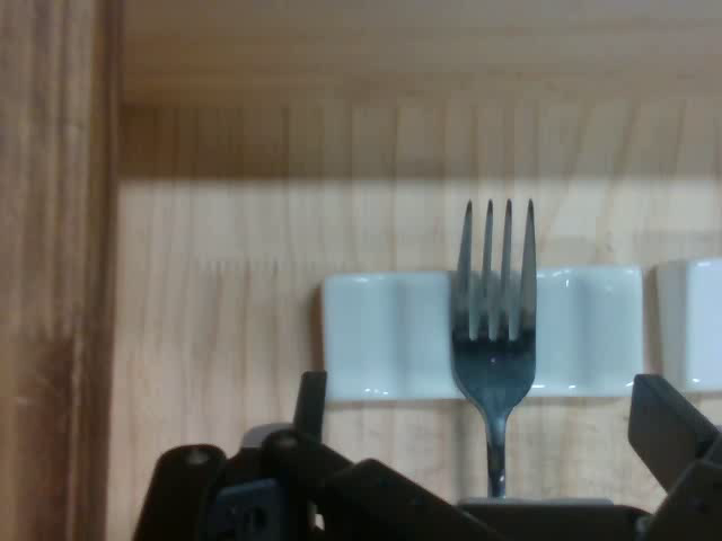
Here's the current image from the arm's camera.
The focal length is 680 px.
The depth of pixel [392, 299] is 23.0 cm.
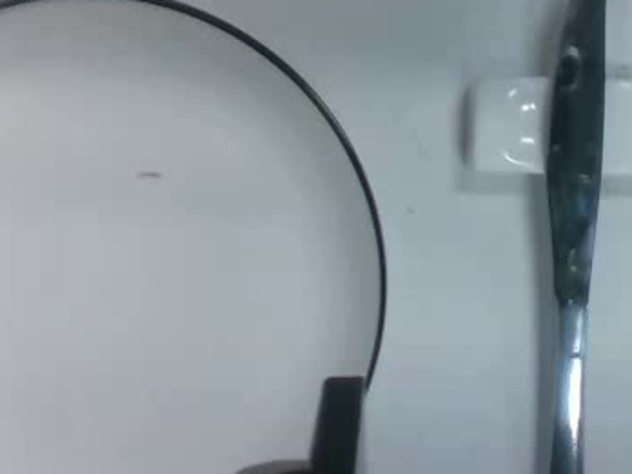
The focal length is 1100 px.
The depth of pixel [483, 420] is 34.6 cm.
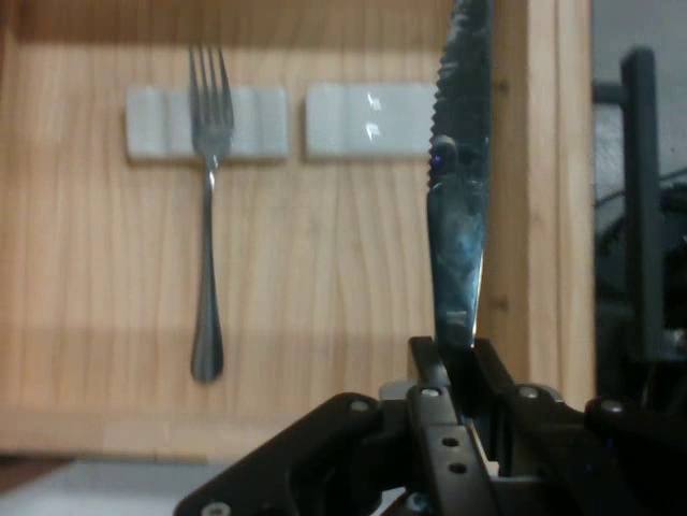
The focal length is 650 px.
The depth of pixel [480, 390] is 15.8 cm.
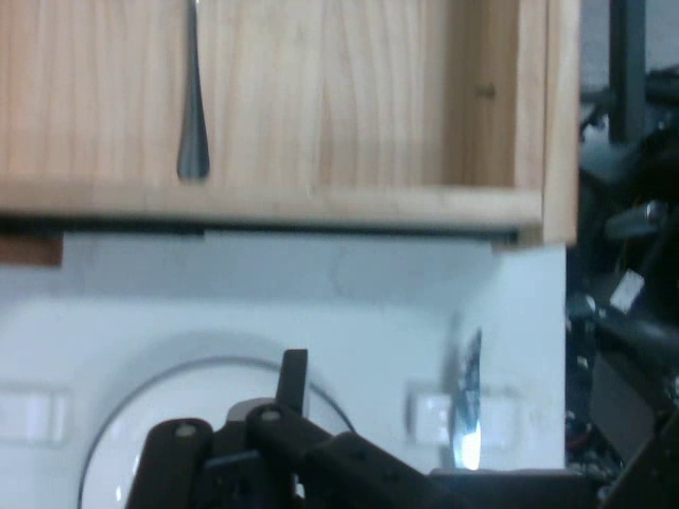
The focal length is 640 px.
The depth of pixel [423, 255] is 41.8 cm.
